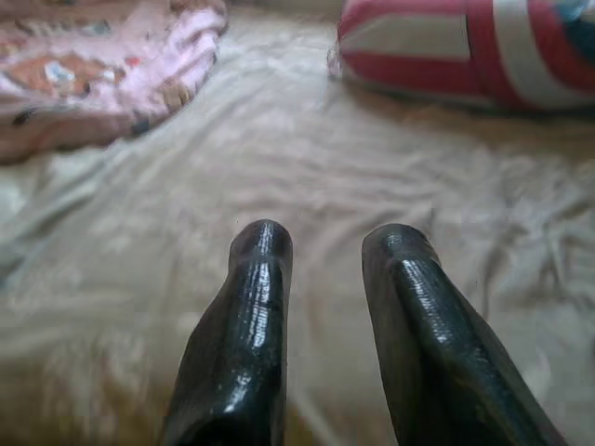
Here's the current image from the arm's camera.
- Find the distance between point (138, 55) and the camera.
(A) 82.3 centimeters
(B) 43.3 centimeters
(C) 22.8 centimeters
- A
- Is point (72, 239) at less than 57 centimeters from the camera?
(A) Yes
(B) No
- A
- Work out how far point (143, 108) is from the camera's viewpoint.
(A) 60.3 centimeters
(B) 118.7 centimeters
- A
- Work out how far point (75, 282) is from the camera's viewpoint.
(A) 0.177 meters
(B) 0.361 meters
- B
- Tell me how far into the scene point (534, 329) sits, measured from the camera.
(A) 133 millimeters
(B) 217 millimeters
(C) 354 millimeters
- C
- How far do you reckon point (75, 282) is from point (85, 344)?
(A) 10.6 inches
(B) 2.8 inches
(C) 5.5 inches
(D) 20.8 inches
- B
